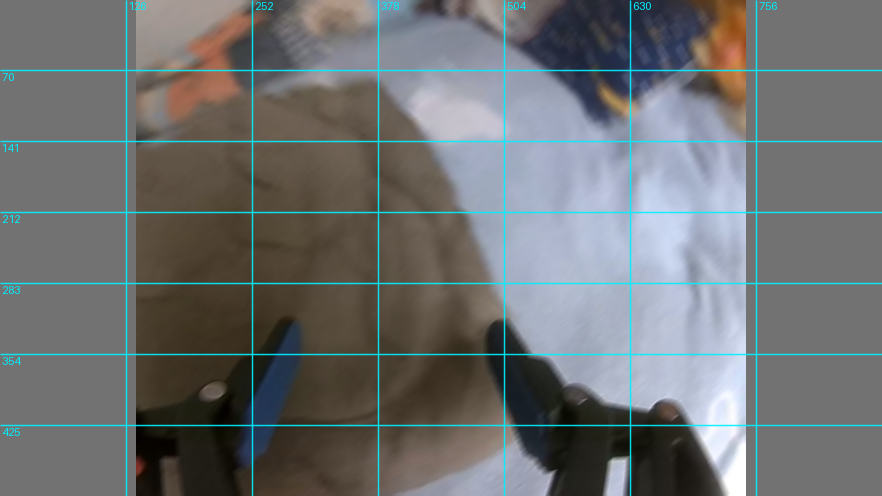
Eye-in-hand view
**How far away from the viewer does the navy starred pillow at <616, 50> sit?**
351mm or so.

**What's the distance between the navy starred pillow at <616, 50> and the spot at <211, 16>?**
I get 1109mm.

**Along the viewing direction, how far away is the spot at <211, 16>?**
708mm from the camera.

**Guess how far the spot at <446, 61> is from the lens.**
Roughly 471mm from the viewpoint.

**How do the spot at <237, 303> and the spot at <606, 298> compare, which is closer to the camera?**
That would be the spot at <237, 303>.

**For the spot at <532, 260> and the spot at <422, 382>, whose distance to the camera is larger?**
That's the spot at <532, 260>.

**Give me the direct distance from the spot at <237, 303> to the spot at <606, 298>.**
It's about 223mm.

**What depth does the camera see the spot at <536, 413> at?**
73mm or so.

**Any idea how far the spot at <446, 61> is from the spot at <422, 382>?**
Roughly 480mm.

